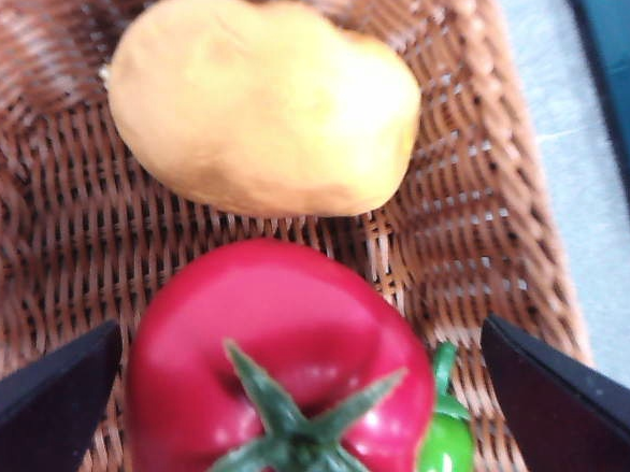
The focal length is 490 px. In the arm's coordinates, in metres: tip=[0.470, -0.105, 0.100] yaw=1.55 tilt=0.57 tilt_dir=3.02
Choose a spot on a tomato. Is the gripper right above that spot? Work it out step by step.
Tomato: at (280, 359)
Going straight down, the gripper lands at: (307, 331)
Error right in the picture ≈ -0.007 m
Error up in the picture ≈ -0.006 m
Picture right, in the arm's axes = (cos(yaw), sin(yaw)) = (cos(1.55), sin(1.55)) = (0.021, 1.000)
Picture up, in the arm's axes = (-sin(yaw), cos(yaw)) = (-1.000, 0.021)
Move = error right · picture right + error up · picture up = -0.007 · (0.021, 1.000) + (-0.006) · (-1.000, 0.021) = (0.006, -0.007) m
New position = tip + move = (0.470, -0.105) + (0.006, -0.007) = (0.476, -0.112) m
Length of the move = √(0.006² + (-0.007)²) = 0.009 m
Lined up (within 0.02 m)? 0.009 < 0.02, so yes
